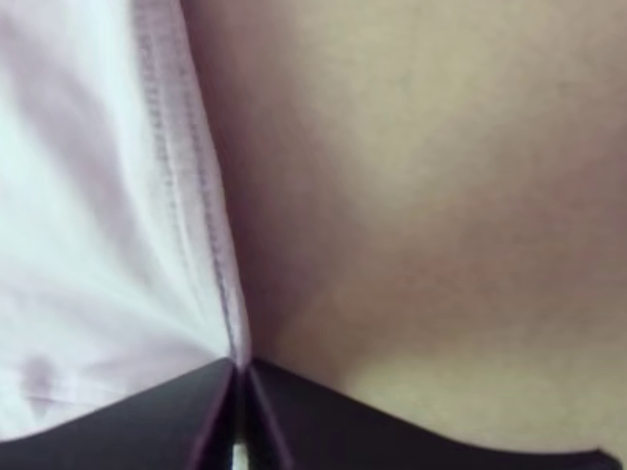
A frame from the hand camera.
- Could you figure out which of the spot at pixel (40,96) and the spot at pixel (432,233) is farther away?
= spot at pixel (40,96)
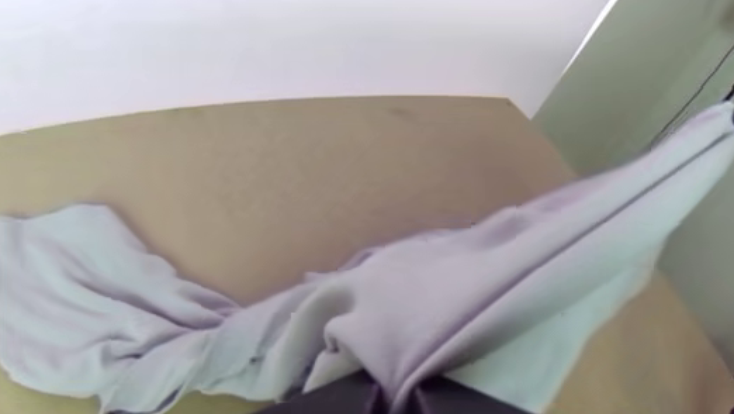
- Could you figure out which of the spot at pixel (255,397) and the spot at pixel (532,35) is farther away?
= spot at pixel (532,35)
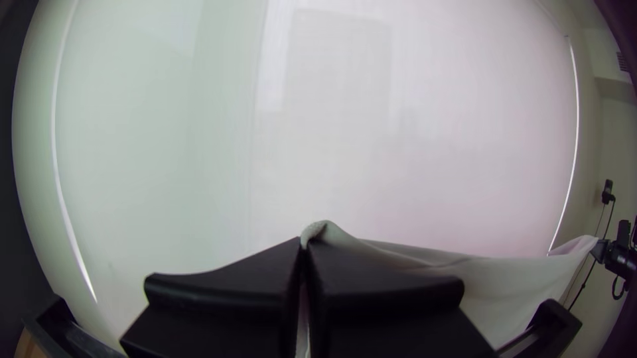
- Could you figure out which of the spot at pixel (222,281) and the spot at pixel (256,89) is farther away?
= spot at pixel (256,89)
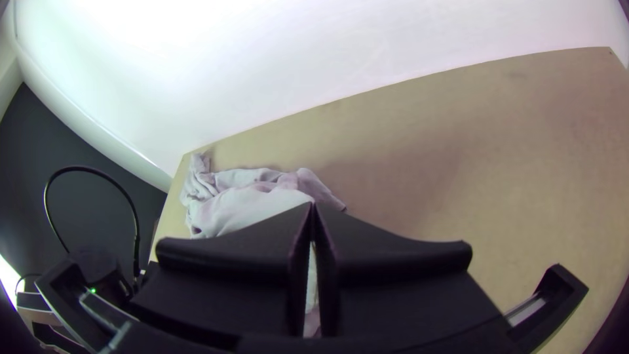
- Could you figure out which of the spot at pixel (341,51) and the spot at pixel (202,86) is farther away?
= spot at pixel (202,86)
